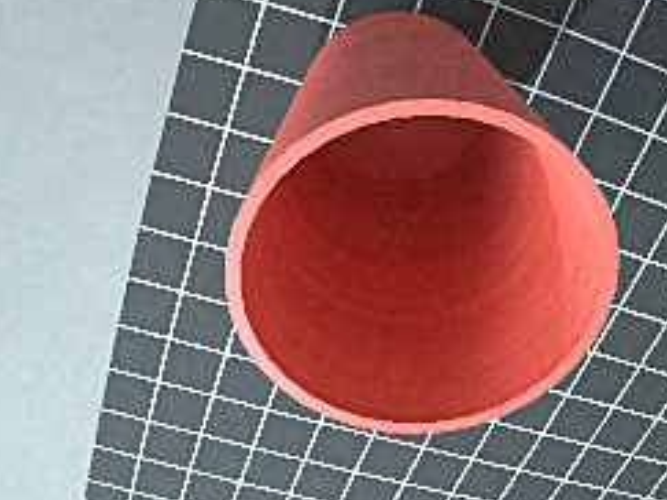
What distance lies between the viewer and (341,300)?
0.216m

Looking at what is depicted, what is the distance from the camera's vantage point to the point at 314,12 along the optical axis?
0.243 m

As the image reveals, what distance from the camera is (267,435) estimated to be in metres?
0.325

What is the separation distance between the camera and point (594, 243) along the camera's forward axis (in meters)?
0.173

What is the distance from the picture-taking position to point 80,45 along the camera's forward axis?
24.9 cm

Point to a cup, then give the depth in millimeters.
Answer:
(418, 237), 243 millimeters

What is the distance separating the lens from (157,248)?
283 millimetres

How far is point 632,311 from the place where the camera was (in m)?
0.294
